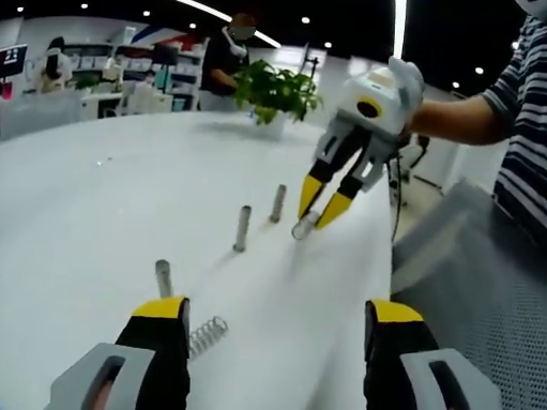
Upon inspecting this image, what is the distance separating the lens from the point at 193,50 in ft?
13.80

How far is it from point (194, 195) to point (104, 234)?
6.70 inches

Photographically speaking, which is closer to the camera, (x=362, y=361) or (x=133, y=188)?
(x=362, y=361)

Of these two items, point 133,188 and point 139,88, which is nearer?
point 133,188

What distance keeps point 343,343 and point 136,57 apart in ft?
18.23

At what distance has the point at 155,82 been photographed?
3.16 metres

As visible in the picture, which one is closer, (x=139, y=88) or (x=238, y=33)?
(x=238, y=33)

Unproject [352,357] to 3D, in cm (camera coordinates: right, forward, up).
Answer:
(6.9, 16.0, -13.7)

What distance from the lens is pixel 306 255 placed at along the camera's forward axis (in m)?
0.29

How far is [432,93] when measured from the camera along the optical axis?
334.7 centimetres

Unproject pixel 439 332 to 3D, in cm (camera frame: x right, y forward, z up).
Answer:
(17.3, 16.3, -13.8)

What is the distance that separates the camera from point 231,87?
1265mm

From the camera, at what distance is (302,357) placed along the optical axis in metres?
0.16

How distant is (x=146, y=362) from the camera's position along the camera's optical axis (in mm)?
54

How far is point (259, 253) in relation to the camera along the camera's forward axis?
273mm

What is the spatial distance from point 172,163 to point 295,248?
1.146ft

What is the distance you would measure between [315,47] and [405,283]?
514.9cm
